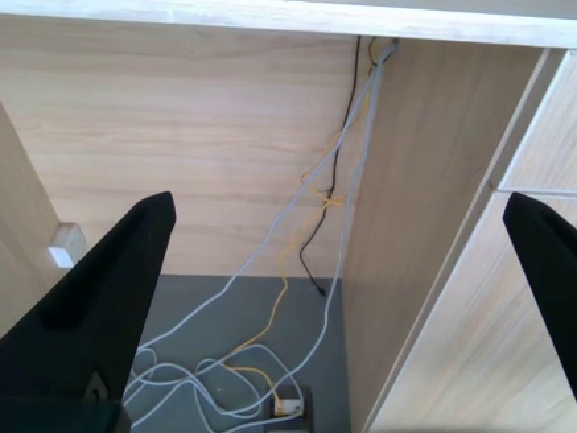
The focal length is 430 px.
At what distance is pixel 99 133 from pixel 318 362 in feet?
2.556

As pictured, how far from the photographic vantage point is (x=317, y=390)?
112.3 cm

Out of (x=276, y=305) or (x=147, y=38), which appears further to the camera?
(x=276, y=305)

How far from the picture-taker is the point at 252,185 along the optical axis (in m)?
1.086

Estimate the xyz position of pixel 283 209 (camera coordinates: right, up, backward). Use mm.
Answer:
(-8, 17, -1139)

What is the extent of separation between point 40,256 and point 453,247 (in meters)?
1.014

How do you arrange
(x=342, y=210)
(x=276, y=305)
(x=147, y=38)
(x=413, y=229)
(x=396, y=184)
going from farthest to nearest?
(x=276, y=305), (x=342, y=210), (x=147, y=38), (x=396, y=184), (x=413, y=229)

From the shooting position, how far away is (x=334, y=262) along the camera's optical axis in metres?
1.276

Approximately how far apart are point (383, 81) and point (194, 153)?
45.7cm

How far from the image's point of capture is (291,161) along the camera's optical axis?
3.361ft

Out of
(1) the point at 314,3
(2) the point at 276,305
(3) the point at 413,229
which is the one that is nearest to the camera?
(1) the point at 314,3

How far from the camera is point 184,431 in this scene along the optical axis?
107.6 cm

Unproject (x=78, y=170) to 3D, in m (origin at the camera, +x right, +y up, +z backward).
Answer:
(-0.496, 0.108, -1.078)

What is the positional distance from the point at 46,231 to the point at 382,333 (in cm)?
85.9

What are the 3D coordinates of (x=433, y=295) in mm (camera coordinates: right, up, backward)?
(169, -91, -494)

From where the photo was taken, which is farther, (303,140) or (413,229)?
(303,140)

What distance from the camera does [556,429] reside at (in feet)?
2.585

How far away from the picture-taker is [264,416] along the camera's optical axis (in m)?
1.085

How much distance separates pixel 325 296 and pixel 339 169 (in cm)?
43.0

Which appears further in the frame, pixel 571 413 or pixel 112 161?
pixel 112 161

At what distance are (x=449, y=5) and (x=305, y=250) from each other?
1.013 metres

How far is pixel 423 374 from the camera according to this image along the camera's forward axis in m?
0.633

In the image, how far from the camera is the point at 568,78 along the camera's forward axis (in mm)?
271
